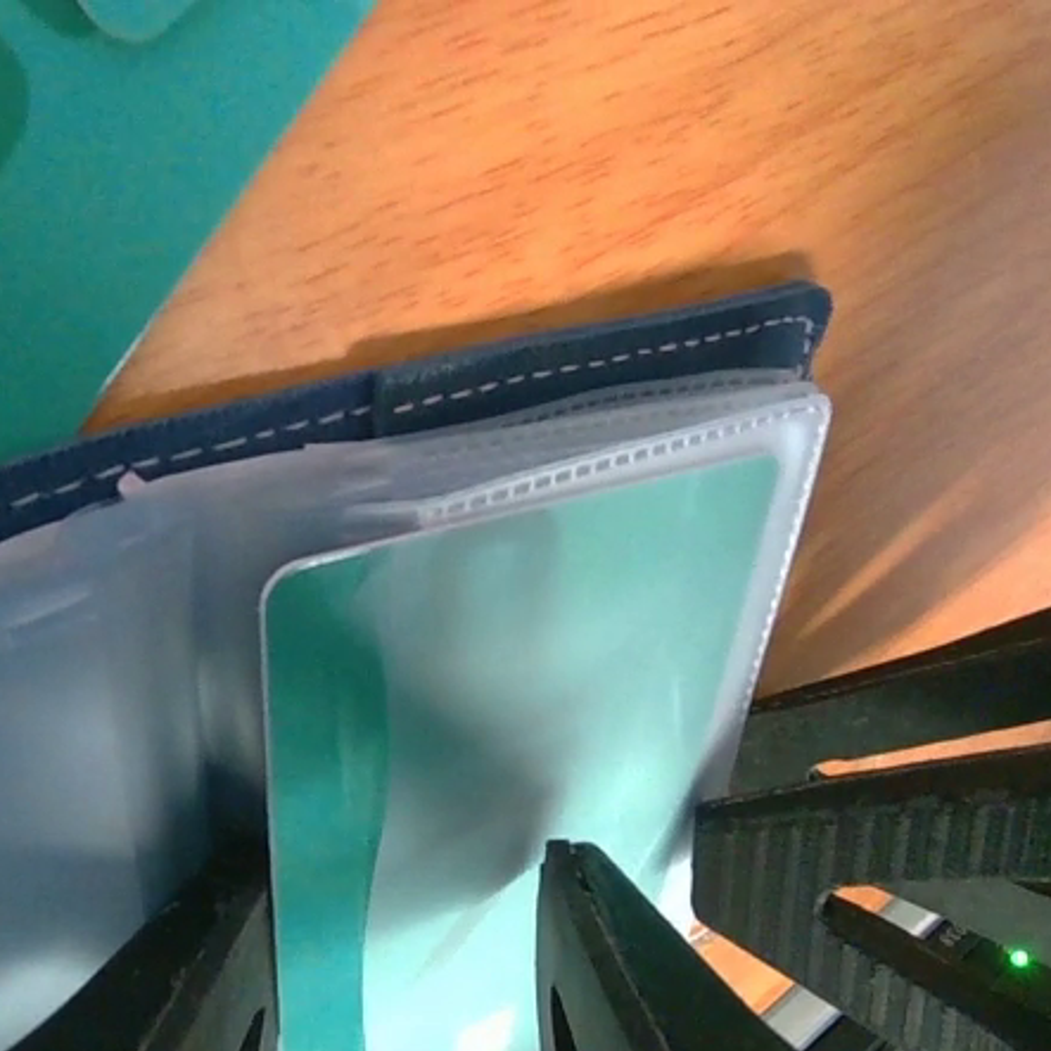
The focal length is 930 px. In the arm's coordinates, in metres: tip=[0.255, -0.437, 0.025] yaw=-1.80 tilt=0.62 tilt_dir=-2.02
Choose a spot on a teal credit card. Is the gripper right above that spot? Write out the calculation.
Teal credit card: at (497, 686)
Going straight down, the gripper lands at: (409, 891)
Offset right in the picture ≈ 0.009 m
Offset up in the picture ≈ 0.024 m
Picture right, in the arm's axes = (cos(yaw), sin(yaw)) = (cos(-1.80), sin(-1.80)) = (-0.227, -0.974)
Picture up, in the arm's axes = (-sin(yaw), cos(yaw)) = (0.974, -0.227)
Move = offset right × picture right + offset up × picture up = 0.009 × (-0.227, -0.974) + 0.024 × (0.974, -0.227) = (0.021, -0.014) m
New position = tip + move = (0.255, -0.437) + (0.021, -0.014) = (0.276, -0.451) m
Length of the move = √(0.021² + (-0.014)²) = 0.025 m
Lined up (within 0.02 m)? 0.025 ≥ 0.02, so no
